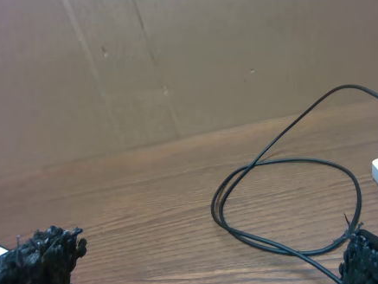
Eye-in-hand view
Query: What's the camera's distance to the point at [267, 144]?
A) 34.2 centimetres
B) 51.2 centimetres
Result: B
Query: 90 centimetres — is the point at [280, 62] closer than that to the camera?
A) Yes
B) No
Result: A
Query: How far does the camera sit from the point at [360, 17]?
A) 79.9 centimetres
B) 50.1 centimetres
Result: B
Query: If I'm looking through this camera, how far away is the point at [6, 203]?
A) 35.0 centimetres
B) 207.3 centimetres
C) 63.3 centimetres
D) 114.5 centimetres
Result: C
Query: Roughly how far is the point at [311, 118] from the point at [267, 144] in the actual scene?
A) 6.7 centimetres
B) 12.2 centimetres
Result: B
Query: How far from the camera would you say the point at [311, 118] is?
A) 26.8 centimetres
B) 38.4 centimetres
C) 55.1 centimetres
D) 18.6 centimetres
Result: C
